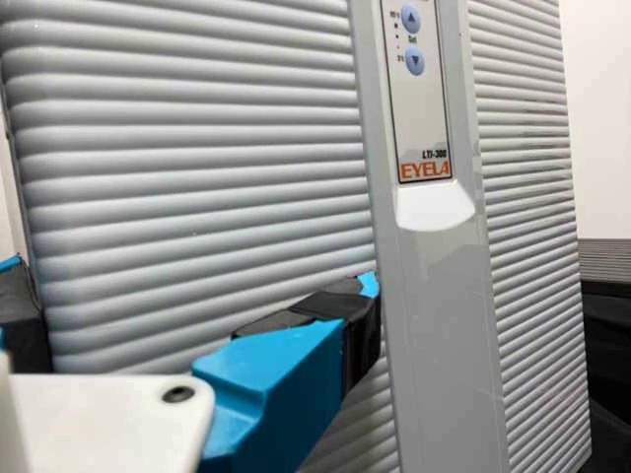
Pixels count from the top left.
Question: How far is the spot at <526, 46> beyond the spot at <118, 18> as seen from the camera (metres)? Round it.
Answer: 0.13 metres.

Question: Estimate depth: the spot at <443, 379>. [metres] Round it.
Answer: 0.22 metres.

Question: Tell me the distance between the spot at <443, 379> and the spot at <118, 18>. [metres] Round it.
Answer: 0.20 metres.

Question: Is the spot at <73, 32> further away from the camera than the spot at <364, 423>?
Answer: No.

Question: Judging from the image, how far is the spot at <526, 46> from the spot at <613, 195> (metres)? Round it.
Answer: 0.50 metres.

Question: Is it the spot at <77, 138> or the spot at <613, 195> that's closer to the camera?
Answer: The spot at <77, 138>.

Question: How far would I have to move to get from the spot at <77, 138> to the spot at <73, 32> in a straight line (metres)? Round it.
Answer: 0.03 metres.

